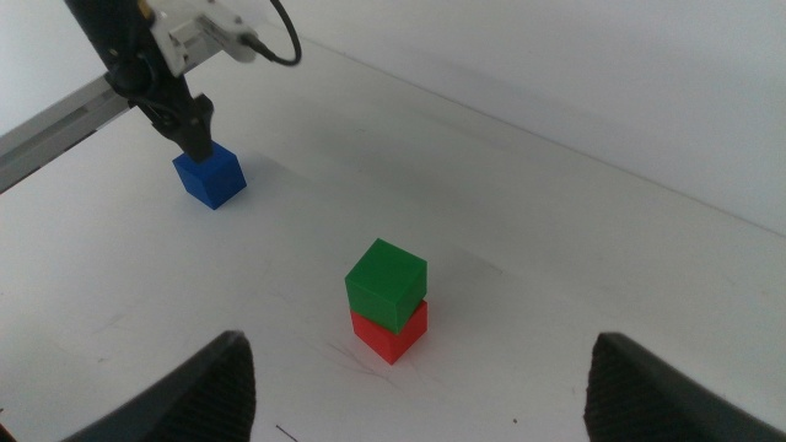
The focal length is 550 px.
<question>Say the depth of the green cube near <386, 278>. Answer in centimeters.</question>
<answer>approximately 45.6 centimeters</answer>
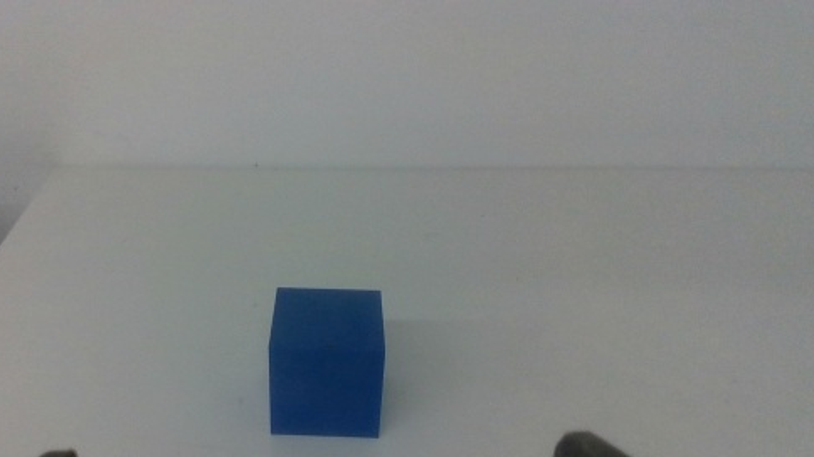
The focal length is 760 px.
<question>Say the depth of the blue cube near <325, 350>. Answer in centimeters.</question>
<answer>approximately 32.4 centimeters</answer>
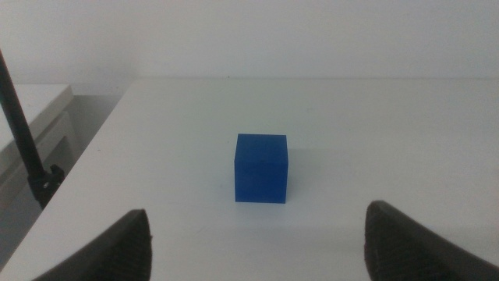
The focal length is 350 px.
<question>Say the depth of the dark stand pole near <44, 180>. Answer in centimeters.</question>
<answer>approximately 47.1 centimeters</answer>
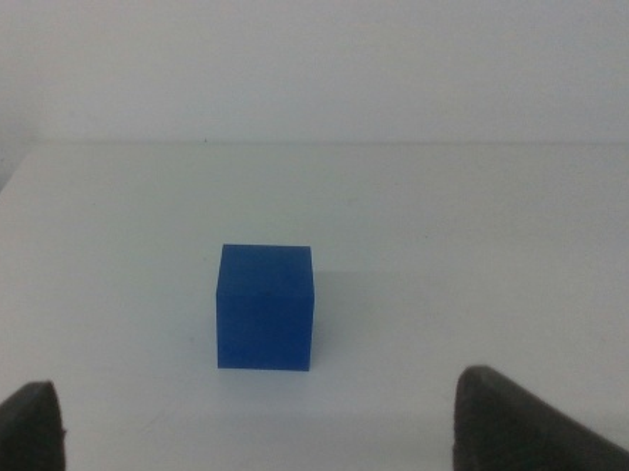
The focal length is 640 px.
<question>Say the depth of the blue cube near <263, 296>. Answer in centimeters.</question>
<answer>approximately 32.4 centimeters</answer>
